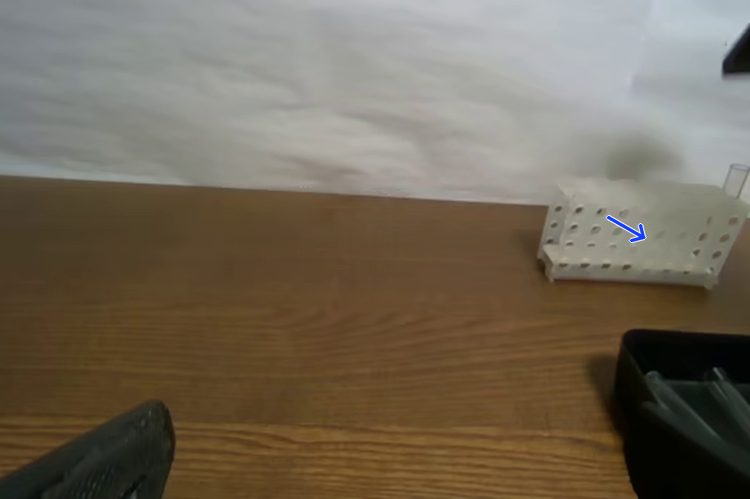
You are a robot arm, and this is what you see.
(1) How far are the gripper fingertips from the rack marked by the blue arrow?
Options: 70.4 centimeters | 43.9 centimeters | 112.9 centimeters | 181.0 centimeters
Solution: 43.9 centimeters
